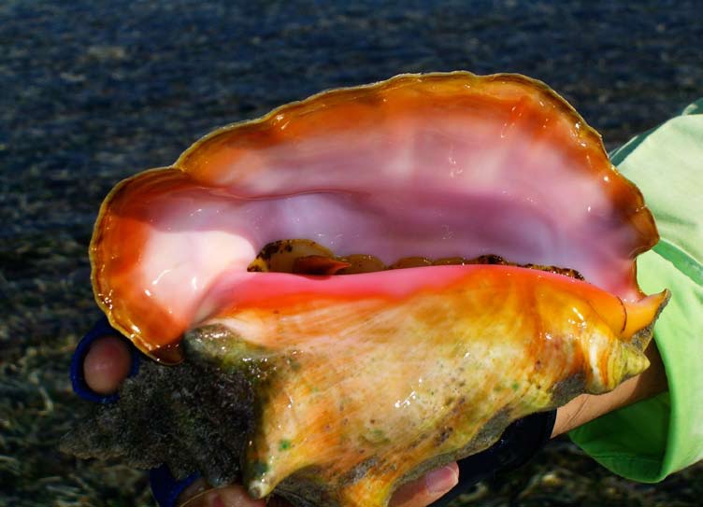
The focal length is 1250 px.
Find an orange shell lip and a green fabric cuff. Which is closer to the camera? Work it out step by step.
Orange shell lip: at (375, 189), depth ~ 47.0 cm
Green fabric cuff: at (679, 323), depth ~ 52.6 cm
Compare the depths: 47.0 < 52.6
Closer: orange shell lip
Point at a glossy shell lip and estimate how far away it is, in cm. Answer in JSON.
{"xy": [314, 123], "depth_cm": 41.9}
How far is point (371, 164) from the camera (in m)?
0.454
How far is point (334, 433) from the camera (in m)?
0.399
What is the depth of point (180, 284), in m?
0.436
